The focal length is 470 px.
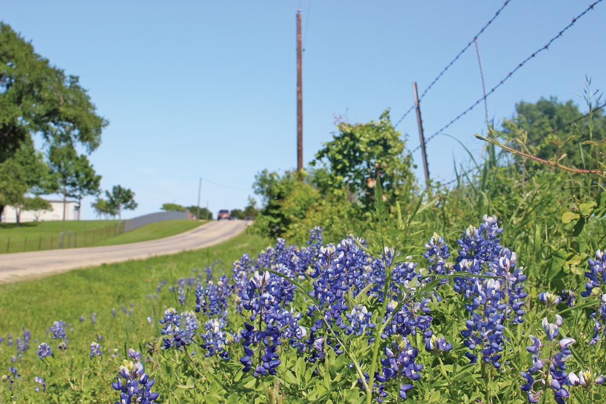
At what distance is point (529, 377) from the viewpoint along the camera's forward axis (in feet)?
5.55

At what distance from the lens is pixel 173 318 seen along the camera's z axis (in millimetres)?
2795

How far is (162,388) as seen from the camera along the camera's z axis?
9.91ft

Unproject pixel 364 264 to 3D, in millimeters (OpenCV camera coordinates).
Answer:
(431, 441, 3299)

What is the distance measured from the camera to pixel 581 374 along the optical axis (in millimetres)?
1667

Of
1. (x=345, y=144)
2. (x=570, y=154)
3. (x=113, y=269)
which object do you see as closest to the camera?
(x=345, y=144)

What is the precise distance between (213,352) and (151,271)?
15000 mm

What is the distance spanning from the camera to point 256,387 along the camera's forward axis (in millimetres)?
2031

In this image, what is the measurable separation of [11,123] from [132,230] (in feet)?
64.8

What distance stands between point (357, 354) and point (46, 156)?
68.6 metres

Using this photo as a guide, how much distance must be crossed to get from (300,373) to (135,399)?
652mm

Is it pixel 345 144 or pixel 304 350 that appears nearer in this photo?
pixel 304 350

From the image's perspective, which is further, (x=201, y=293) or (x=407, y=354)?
(x=201, y=293)

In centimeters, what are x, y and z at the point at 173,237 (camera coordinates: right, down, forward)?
(-1237, 340, 4488)

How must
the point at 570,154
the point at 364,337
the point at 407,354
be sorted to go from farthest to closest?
the point at 570,154 > the point at 364,337 > the point at 407,354

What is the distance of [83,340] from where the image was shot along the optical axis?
7059 millimetres

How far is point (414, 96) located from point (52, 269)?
51.4 ft

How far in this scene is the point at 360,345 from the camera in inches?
84.0

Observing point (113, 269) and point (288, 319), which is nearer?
point (288, 319)

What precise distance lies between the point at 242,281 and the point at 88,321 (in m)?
6.76

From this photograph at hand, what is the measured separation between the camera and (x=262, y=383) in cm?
188

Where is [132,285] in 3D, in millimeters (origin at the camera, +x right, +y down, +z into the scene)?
(-5150, 2510, 14203)

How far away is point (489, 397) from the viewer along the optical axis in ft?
6.01
